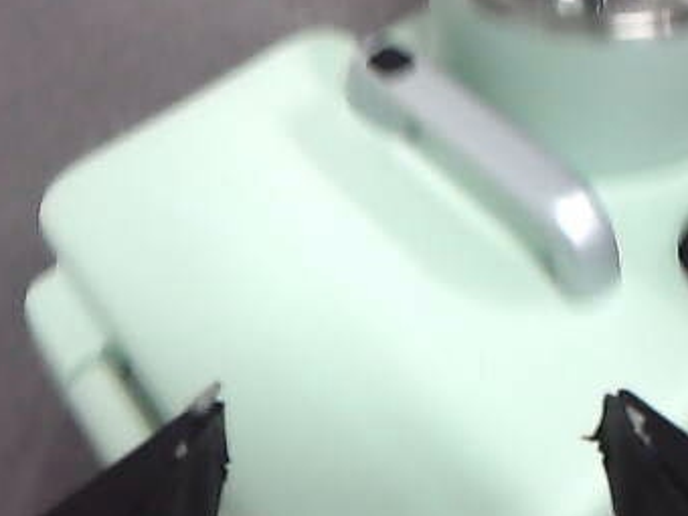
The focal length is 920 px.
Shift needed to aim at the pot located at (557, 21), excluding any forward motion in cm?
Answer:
5 cm to the right and 1 cm up
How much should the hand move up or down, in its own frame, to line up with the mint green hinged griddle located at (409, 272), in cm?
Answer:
7 cm down
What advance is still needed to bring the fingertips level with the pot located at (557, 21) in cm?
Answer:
roughly 24 cm
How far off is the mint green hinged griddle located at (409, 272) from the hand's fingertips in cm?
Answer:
roughly 22 cm
